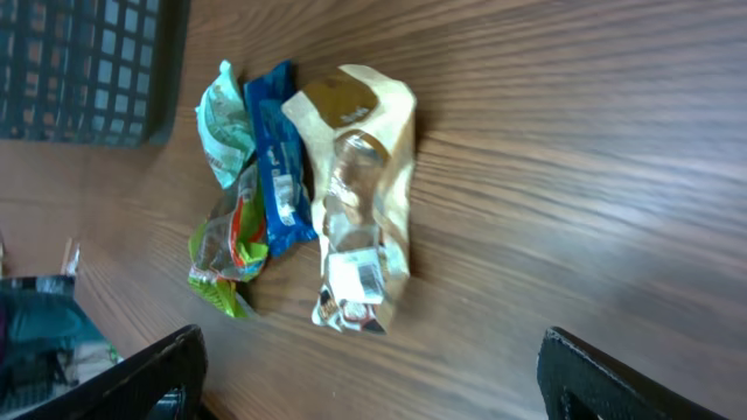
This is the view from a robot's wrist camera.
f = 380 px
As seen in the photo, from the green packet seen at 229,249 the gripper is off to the right.
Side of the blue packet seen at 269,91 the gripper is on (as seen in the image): right
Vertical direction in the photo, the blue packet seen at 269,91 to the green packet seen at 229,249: down.
